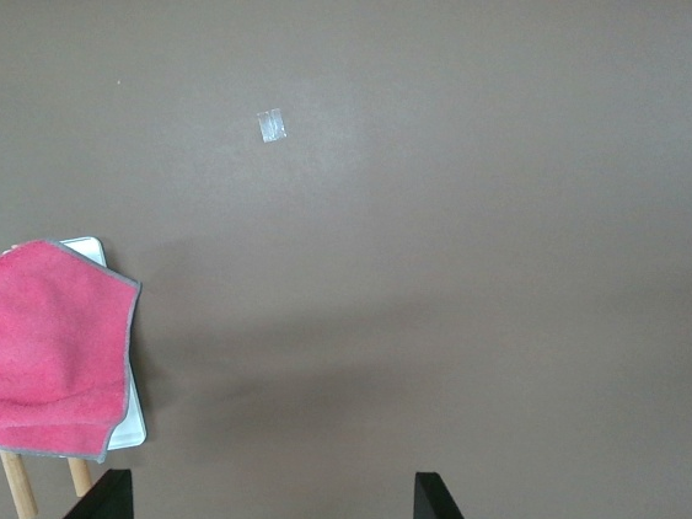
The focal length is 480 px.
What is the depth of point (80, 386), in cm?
43.9
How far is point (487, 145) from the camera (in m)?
0.503
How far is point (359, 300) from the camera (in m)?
0.526
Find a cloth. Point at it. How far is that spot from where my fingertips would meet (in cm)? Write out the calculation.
Where the fingertips would meet: pixel (276, 480), depth ≈ 16.4 cm
Cloth: pixel (22, 332), depth ≈ 39.8 cm
Forward = object depth - fingertip depth = 39.8 - 16.4 = 23.4 cm
Right of the fingertips ≈ -22.8 cm
Down from the fingertips ≈ -3.5 cm
Total distance = sqrt(forward^2 + right^2 + down^2) = sqrt(23.4^2 + (-22.8)^2 + (-3.5)^2) = 32.9 cm
